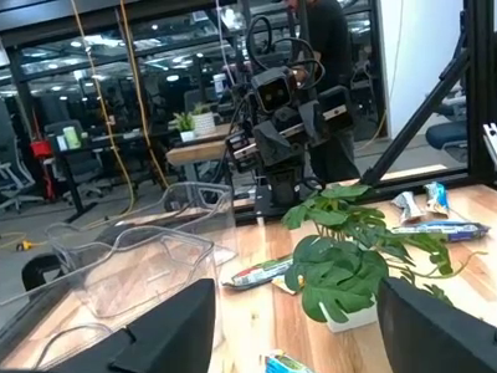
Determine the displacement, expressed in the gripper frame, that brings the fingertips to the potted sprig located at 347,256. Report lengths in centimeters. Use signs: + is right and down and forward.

[5.9, 8.1, 21.1]

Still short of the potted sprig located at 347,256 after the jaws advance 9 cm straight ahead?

Yep.

